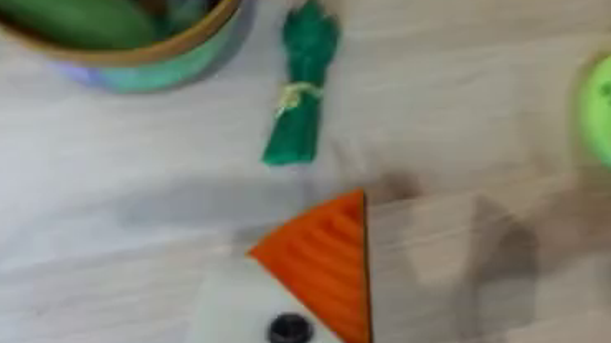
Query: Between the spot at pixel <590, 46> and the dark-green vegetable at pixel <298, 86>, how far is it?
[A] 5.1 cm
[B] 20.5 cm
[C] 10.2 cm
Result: B
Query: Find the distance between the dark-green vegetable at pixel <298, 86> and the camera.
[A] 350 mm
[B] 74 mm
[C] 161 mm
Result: A
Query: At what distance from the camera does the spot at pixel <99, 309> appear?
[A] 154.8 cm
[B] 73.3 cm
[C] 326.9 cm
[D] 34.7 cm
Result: D
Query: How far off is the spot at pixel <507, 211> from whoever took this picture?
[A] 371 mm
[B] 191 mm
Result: A
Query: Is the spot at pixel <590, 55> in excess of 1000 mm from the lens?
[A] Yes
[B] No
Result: B
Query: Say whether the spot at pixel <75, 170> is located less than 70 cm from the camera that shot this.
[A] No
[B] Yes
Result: B
